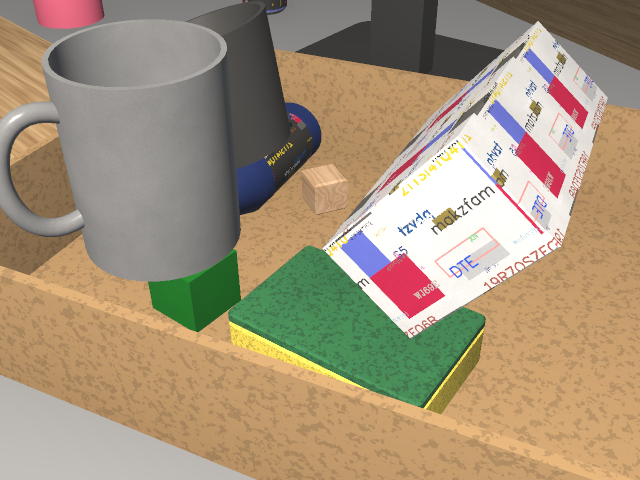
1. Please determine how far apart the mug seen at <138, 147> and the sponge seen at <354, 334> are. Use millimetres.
135 millimeters
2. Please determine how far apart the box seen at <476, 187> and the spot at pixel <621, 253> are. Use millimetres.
210 millimeters
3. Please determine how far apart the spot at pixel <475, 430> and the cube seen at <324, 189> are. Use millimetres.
258 millimeters
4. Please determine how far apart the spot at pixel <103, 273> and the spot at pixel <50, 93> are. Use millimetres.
140 millimeters
